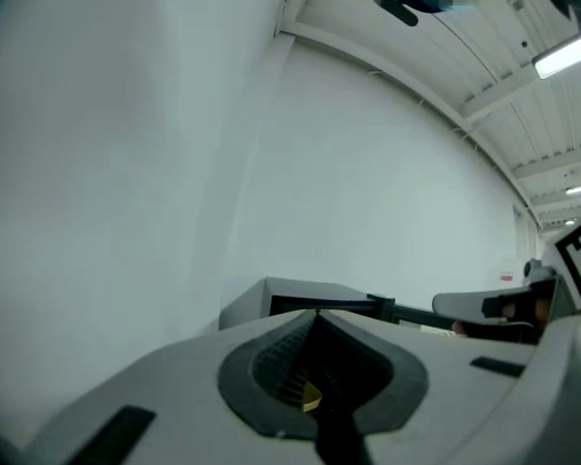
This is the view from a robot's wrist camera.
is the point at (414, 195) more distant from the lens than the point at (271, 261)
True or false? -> True.
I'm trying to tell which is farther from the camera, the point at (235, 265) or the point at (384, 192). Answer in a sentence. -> Of the point at (235, 265) and the point at (384, 192), the one farther from the camera is the point at (384, 192).
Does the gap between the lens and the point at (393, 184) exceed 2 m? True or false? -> False.
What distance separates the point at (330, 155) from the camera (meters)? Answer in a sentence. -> Judging by eye, the point at (330, 155) is 0.937 m from the camera.
